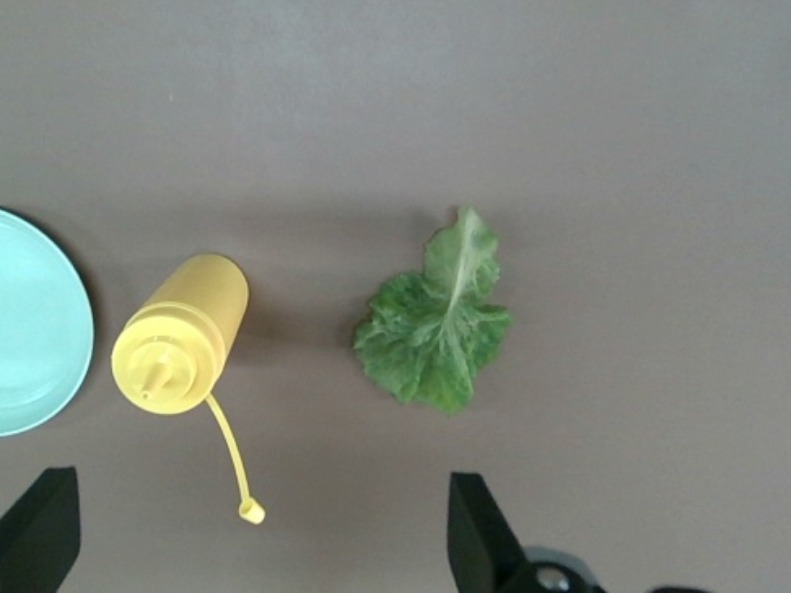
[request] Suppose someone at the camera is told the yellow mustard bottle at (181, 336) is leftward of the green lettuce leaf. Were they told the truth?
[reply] Yes
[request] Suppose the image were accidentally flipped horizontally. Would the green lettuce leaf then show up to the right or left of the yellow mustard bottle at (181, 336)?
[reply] Left
